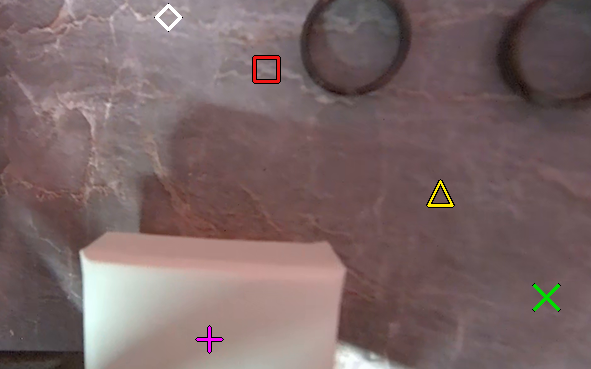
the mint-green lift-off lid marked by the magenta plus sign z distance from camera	78 millimeters
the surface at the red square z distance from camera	108 millimeters
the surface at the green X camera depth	114 millimeters
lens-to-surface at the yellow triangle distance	111 millimeters
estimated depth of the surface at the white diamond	108 millimeters
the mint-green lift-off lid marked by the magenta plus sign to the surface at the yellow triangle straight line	65 millimeters
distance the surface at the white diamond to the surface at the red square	30 millimeters
